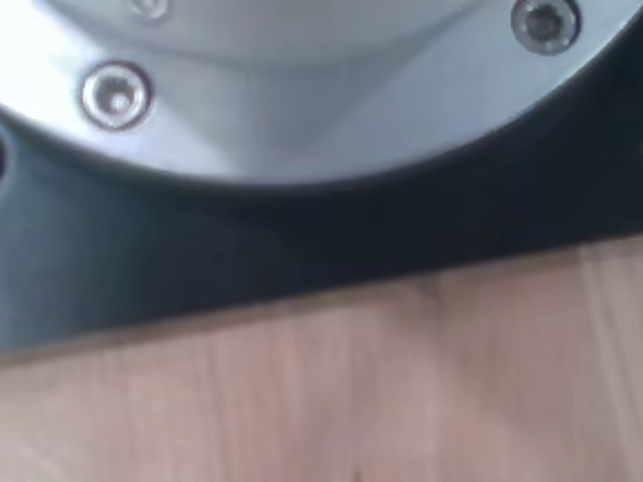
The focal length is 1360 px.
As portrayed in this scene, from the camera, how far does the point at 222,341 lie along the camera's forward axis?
0.18 meters

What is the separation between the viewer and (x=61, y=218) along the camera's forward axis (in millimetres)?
176

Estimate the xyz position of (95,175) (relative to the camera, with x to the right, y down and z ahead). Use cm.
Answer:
(-2.9, -0.8, 17.7)

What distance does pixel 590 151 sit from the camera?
0.18 metres

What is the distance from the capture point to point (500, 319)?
0.18m

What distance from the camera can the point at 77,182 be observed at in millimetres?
177

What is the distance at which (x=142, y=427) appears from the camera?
177 millimetres

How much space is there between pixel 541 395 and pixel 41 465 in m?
0.07

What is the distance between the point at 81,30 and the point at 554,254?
0.07 m

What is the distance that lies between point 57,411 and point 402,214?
0.05 meters

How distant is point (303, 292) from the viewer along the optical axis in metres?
0.17

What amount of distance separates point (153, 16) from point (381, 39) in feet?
0.09

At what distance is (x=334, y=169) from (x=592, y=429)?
49 millimetres

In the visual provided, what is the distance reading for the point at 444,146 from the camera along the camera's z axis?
0.17m

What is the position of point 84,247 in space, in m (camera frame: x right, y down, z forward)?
(-0.030, 0.001, 0.176)

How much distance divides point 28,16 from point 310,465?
66 millimetres

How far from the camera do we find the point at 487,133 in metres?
0.17

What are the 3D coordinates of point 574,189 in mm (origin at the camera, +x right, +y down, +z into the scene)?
(33, -7, 176)
